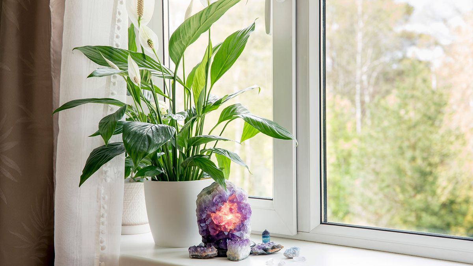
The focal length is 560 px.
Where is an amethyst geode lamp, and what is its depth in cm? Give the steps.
Pixel: (223, 216)
Opposite edges: (223, 254), (227, 181)
Size in pixels = √((227 − 223)² + (254 − 181)²) = 73 px
True size ≈ 16.3 cm
Depth = focal length × true size / size in pixels = 560 × 16.3 / 73 = 125.0 cm
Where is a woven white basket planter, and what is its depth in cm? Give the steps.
Pixel: (134, 209)
Opposite edges: (133, 182), (135, 233)
Size in pixels = √((135 − 133)² + (233 − 182)²) = 51 px
True size ≈ 13.7 cm
Depth = focal length × true size / size in pixels = 560 × 13.7 / 51 = 150.4 cm
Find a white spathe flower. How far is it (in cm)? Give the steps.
Pixel: (134, 72)
Opposite edges: (128, 54), (139, 86)
Size in pixels = √((139 − 128)² + (86 − 54)²) = 34 px
True size ≈ 7.0 cm
Depth = focal length × true size / size in pixels = 560 × 7.0 / 34 = 115.3 cm
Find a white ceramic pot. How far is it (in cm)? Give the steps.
Pixel: (174, 211)
Opposite edges: (173, 181), (175, 247)
Size in pixels = √((175 − 173)² + (247 − 181)²) = 66 px
True size ≈ 15.0 cm
Depth = focal length × true size / size in pixels = 560 × 15.0 / 66 = 127.3 cm
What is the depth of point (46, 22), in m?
1.405
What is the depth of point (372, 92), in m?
1.474
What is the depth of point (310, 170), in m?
1.402
